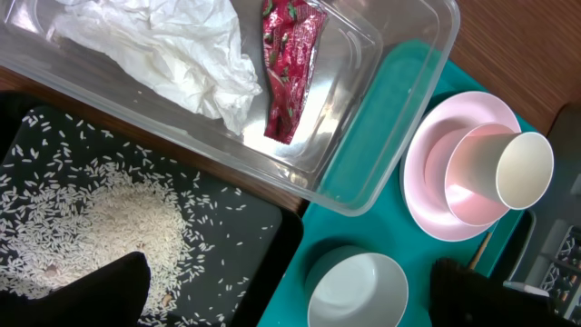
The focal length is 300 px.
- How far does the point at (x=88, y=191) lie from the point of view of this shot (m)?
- 0.262 m
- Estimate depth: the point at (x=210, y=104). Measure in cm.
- 25.5 cm
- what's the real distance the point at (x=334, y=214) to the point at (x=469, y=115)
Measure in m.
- 0.211 m
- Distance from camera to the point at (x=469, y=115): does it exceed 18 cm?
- Yes
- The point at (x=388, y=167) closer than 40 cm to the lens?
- Yes
